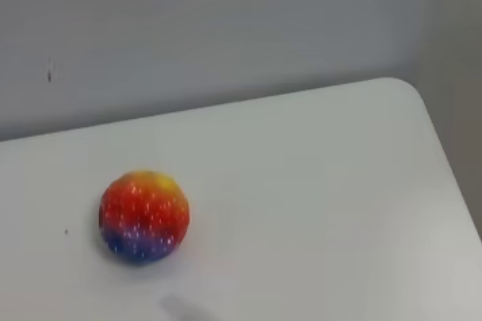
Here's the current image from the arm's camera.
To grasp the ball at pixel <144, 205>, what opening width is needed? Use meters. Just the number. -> 0.065
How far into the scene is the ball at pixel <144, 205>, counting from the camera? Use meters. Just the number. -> 0.587
